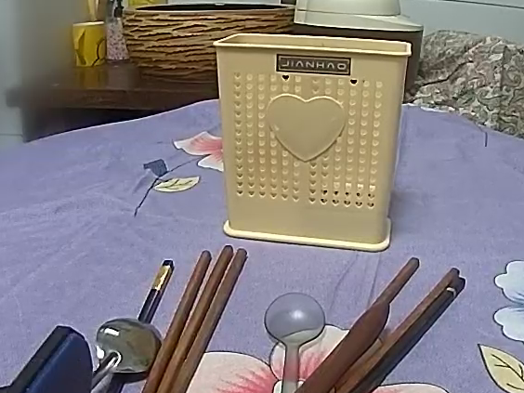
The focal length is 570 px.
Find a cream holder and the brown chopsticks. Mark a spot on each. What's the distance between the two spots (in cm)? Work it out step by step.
Cream holder: at (310, 149), depth: about 41.6 cm
Brown chopsticks: at (171, 386), depth: about 27.5 cm
Gap in the image plane: about 14.5 cm
Depth gap = 41.6 - 27.5 = 14.1 cm
Total distance = sqrt(gap in the image plane^2 + depth gap^2) = sqrt(14.5^2 + 14.1^2) = 20.2 cm
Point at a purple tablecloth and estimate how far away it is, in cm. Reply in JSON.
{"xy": [505, 218], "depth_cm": 49.3}
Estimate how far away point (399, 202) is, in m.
0.527
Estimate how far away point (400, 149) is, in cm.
66.9
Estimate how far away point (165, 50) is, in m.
1.042
